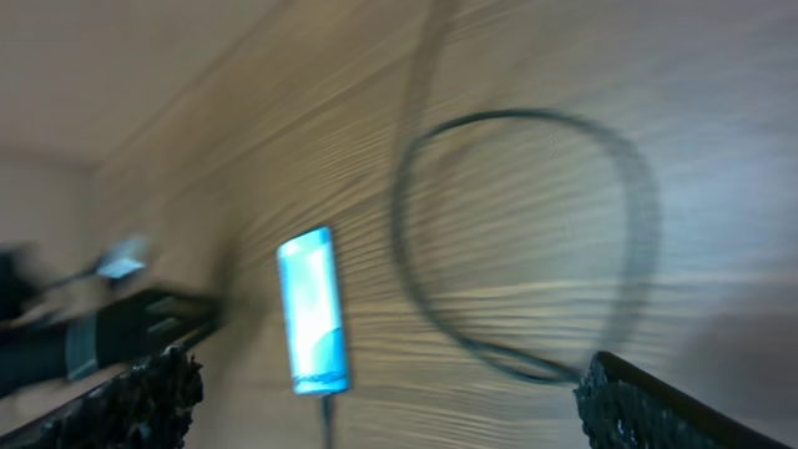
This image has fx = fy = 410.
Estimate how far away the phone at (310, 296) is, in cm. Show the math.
Actual span: about 15.7 cm
Opposite edges: (303, 233), (322, 392)
Span in pixels = sqrt((322 - 303)^2 + (392 - 233)^2) = 160 px
Distance = focal length * actual span / span in pixels = 410 * 15.7 / 160 = 40.2 cm
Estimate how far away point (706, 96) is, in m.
0.22
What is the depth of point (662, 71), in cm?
23.8
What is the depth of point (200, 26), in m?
0.53
